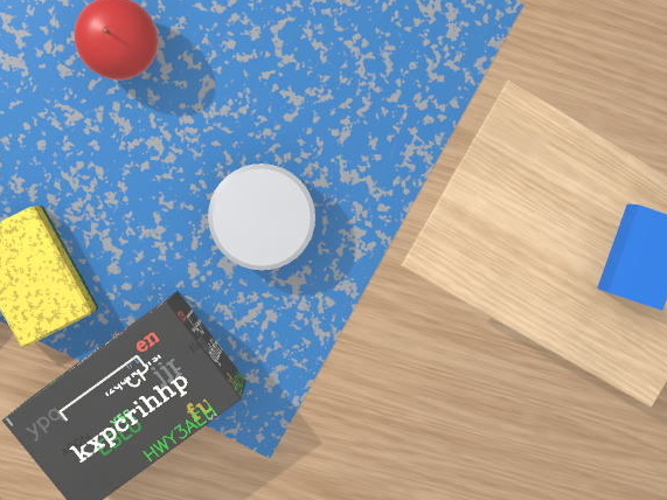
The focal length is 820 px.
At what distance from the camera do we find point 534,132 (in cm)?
61.5

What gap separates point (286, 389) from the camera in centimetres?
70.2

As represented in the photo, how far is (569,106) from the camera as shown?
69.1 cm

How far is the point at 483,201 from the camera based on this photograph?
0.618m

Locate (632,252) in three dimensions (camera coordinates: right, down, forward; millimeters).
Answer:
(222, 2, 603)

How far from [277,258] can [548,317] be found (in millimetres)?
217

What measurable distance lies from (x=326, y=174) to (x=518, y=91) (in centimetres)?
17.2

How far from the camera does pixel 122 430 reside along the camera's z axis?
63.9cm

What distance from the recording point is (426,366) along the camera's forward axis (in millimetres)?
706

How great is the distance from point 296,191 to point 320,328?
0.124 metres

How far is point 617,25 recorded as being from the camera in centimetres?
68.6

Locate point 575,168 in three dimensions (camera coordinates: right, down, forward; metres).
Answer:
(0.184, -0.062, 0.619)

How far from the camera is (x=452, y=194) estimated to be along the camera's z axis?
2.023 ft

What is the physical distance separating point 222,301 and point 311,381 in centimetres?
10.2

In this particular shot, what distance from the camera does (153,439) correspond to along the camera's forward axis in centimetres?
64.0

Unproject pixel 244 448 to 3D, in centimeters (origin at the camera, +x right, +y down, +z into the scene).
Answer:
(-7.6, 17.0, 70.6)

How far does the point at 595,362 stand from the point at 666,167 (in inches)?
7.53
